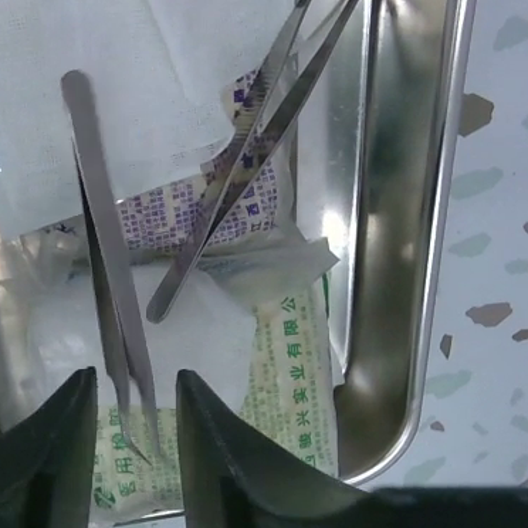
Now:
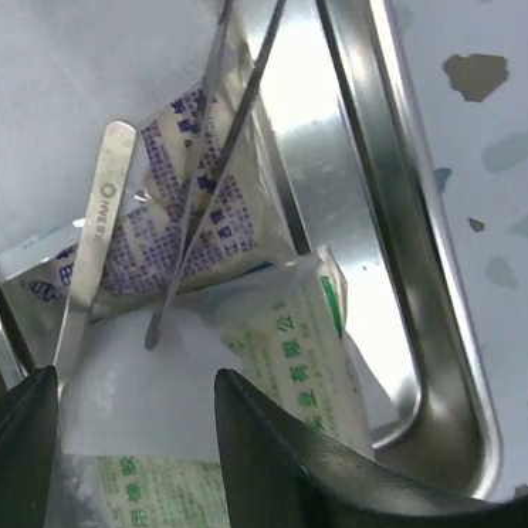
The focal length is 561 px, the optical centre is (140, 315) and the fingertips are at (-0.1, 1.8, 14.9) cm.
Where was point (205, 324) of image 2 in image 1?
[221, 290]
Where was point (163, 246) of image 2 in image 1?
[195, 211]
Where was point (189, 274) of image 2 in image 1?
[213, 243]
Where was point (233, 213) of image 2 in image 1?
[264, 192]
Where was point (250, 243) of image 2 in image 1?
[272, 223]
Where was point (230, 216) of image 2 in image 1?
[260, 195]
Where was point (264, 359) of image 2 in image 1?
[266, 334]
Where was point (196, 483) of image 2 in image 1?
[172, 432]
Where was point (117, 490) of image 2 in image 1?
[101, 438]
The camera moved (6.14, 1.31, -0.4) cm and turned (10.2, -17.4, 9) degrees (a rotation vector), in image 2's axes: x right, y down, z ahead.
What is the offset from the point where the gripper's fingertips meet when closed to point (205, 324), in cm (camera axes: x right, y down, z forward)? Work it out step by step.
Match in image 1: (221, 290)
Lens distortion: small
With the camera's turn undone = (221, 290) rotated by (-10.2, 17.4, -9) degrees = (412, 365)
Shift in x = 412 - 205 = 207 px
Pixels from centre = 412 - 140 = 272 px
Depth = (focal length * move right - pixels from centre * move ahead) / shift = (561 * 6.14 - 272 * (-0.4)) / 207 = (3444.54 - (-108.8)) / 207 = 3553.34 / 207 = 17.2 cm
Right of the camera = (x - centre x) * depth / focal length = (205 - 140) * 17.2 / 561 = 2.0 cm
Down from the camera = (y - centre y) * depth / focal length = (324 - 315) * 17.2 / 561 = 0.3 cm
From the fingertips = (right, down, depth) - fingertips = (2.0, 0.3, 17.2) - (-0.1, 1.8, 14.9) = (2.1, -1.5, 2.3) cm
Between the fingers? no
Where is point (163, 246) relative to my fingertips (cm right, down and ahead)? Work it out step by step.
Match in image 1: (195, 211)
Lens distortion: small
With the camera's turn undone = (195, 211) rotated by (-10.2, 17.4, -9) degrees = (364, 287)
Shift in x = 364 - 163 = 201 px
Pixels from centre = 364 - 140 = 224 px
Depth = (focal length * move right - pixels from centre * move ahead) / shift = (561 * 6.14 - 224 * (-0.4)) / 201 = (3444.54 - (-89.6)) / 201 = 3534.14 / 201 = 17.6 cm
Right of the camera = (x - centre x) * depth / focal length = (163 - 140) * 17.6 / 561 = 0.7 cm
Down from the camera = (y - centre y) * depth / focal length = (246 - 315) * 17.6 / 561 = -2.2 cm
From the fingertips = (right, down, depth) - fingertips = (0.7, -2.2, 17.6) - (-0.1, 1.8, 14.9) = (0.8, -4.0, 2.7) cm
Between the fingers? no
